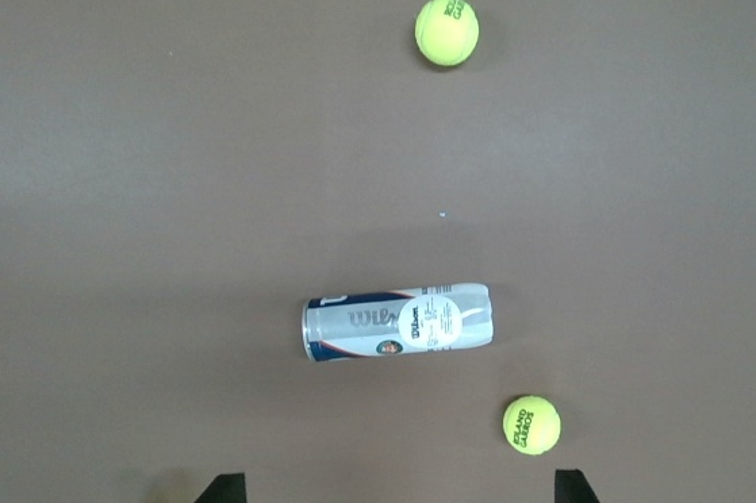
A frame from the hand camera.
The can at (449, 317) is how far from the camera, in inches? 22.7in.
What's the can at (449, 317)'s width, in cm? 7.0cm.
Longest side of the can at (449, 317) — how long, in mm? 209mm.
